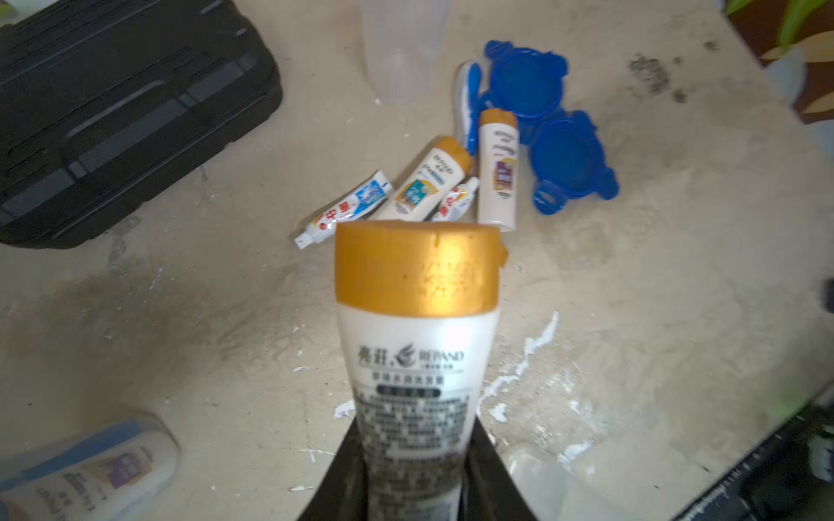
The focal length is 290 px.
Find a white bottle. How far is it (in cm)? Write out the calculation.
Location: (499, 123)
Edges: (479, 169), (516, 170)
Size in pixels = sqrt((516 - 479)^2 + (170 - 169)^2) = 37 px
True size ≈ 3.6 cm
Depth = focal length * true size / size in pixels = 290 * 3.6 / 37 = 28.2 cm
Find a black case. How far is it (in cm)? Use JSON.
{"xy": [134, 84], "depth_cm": 22.3}
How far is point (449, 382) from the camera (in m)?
0.06
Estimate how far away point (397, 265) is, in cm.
6.2
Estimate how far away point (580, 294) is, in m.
0.30
